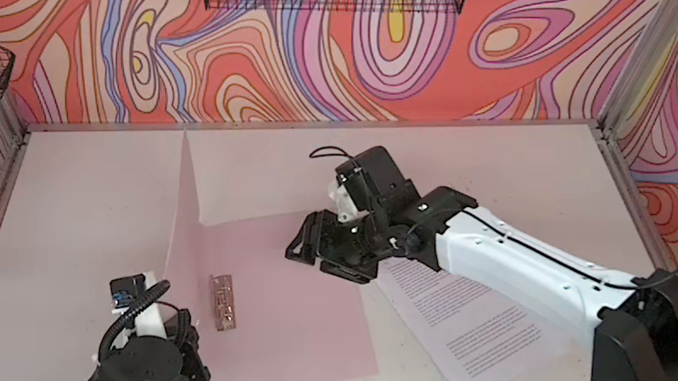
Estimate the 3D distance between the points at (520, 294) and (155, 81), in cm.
84.1
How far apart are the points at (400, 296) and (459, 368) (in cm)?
14.1
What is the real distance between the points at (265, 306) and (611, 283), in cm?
56.0
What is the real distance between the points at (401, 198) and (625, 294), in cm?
25.7
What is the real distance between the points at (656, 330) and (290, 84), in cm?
81.3
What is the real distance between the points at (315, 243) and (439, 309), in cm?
31.1
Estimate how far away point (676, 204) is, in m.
1.08
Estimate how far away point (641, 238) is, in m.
1.08
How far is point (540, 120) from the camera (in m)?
1.29
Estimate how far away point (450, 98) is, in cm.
124.4
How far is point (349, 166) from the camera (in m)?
0.71
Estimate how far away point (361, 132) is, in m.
1.27
